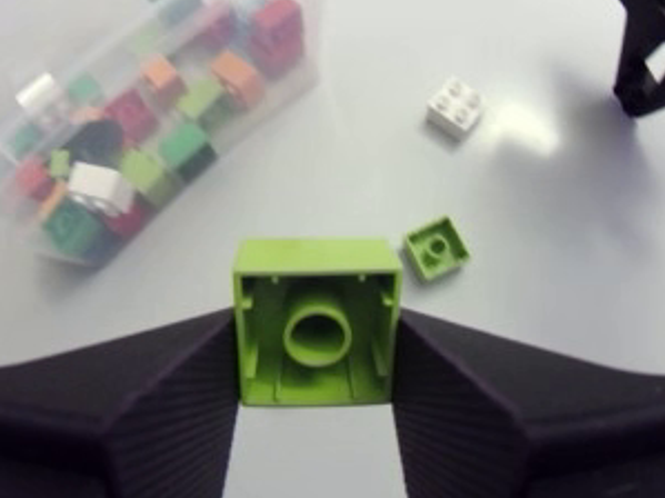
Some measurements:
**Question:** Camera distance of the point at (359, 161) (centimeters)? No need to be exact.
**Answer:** About 34 centimeters.

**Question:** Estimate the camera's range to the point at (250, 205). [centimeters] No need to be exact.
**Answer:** About 34 centimeters.

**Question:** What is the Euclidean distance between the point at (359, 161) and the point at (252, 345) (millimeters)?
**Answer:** About 256 millimeters.

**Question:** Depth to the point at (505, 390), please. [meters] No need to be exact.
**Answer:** About 0.05 meters.

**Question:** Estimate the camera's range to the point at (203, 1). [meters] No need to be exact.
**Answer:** About 0.19 meters.

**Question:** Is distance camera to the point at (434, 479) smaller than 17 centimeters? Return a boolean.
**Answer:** True

